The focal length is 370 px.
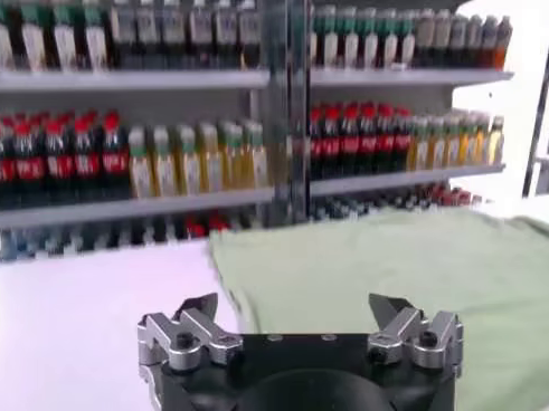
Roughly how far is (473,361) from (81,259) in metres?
0.47

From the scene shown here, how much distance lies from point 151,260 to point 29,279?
143 millimetres

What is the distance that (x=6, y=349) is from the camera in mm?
338

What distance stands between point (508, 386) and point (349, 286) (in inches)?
7.16

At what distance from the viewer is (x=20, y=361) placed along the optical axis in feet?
1.07

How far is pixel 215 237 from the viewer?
0.54 m

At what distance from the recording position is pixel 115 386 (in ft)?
1.00

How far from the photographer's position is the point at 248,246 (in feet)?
1.72

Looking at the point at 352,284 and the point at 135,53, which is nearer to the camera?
the point at 352,284

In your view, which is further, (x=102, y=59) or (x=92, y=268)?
(x=102, y=59)

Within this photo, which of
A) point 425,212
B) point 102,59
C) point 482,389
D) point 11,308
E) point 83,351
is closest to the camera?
point 482,389

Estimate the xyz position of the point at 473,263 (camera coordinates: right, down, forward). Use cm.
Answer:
(26.8, 7.7, 49.1)

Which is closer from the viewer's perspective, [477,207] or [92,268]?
[92,268]

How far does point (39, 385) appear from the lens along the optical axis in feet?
0.99

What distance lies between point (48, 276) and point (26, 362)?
0.472 feet

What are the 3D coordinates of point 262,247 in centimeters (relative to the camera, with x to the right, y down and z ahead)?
(-1.8, 5.9, 52.1)

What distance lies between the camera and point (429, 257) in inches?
19.76

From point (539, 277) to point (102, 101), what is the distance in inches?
40.30

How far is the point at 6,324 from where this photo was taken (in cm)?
36.9

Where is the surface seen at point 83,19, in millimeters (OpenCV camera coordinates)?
(-436, -424, 828)

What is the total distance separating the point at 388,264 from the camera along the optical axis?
486 millimetres

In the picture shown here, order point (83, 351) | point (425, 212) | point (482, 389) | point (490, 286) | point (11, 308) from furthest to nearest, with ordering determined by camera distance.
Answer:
point (425, 212) → point (490, 286) → point (11, 308) → point (83, 351) → point (482, 389)
